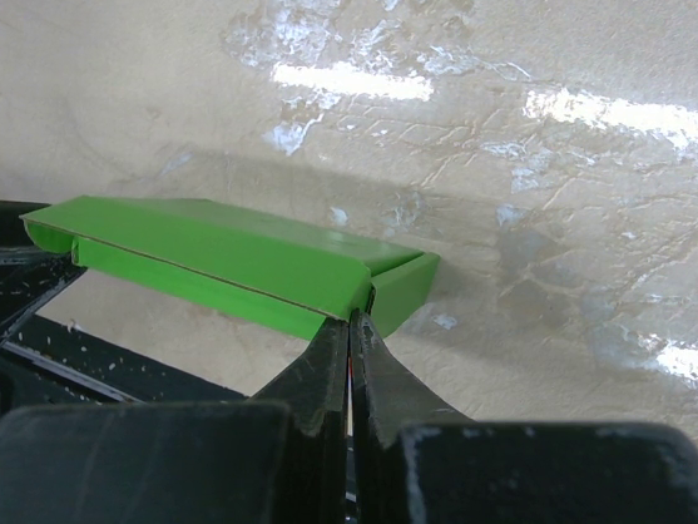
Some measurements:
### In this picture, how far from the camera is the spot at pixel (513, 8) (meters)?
0.196 meters

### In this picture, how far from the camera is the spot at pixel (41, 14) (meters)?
0.298 meters

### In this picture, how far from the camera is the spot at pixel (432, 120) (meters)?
0.215 meters

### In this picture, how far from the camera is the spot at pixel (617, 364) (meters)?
0.198 meters

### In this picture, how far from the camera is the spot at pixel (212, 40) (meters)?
0.253 meters

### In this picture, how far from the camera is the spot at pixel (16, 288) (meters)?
0.187 meters

